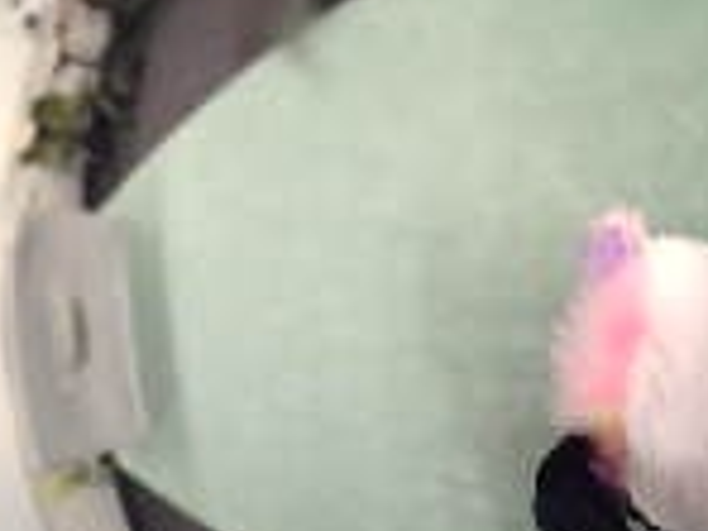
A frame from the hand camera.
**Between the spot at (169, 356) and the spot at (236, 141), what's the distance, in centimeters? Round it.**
around 25cm

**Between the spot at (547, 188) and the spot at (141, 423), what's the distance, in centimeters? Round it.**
around 53cm

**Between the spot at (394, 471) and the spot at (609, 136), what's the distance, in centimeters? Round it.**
around 22cm

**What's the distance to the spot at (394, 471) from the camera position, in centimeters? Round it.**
around 21cm

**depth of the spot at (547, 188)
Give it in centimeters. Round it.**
around 16cm

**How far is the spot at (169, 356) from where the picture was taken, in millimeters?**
around 384mm

